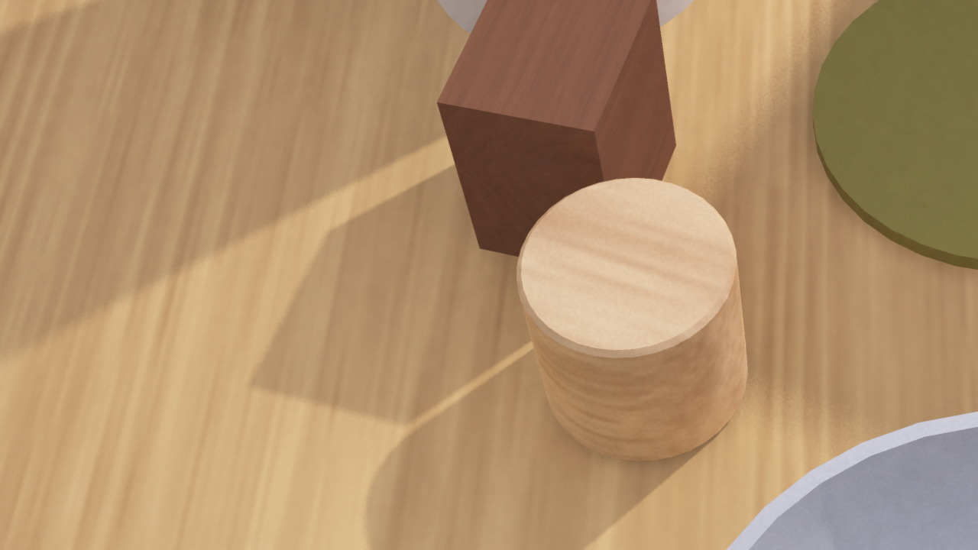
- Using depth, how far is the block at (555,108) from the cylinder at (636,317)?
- Around 1.9 inches, point to point.
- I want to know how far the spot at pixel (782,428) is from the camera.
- The spot at pixel (782,428) sits about 14.8 inches away.
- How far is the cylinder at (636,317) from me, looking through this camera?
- Somewhere near 13.7 inches.
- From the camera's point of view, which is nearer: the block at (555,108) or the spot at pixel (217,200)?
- The block at (555,108) is the nearer one.
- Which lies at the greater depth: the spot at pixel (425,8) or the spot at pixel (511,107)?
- Probably the spot at pixel (425,8).
